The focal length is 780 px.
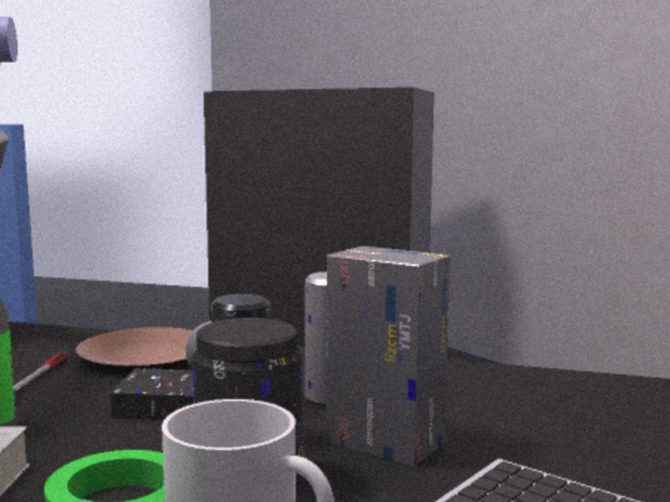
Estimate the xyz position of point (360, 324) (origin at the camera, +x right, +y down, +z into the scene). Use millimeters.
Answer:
(21, 64, 676)

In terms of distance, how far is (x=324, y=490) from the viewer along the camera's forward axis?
1.554ft

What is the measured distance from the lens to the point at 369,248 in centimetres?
72.0

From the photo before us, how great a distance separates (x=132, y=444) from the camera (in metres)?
0.701

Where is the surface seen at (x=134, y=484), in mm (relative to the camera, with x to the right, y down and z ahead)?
(-164, 190, 621)

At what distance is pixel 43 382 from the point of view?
86.8 cm

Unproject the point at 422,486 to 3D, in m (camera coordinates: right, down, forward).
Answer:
(0.070, 0.191, 0.631)

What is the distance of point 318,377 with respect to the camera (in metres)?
0.799

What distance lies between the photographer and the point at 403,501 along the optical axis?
1.986 feet

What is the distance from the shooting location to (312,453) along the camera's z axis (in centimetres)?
68.9

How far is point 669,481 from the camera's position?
648mm

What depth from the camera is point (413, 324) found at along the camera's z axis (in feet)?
2.123
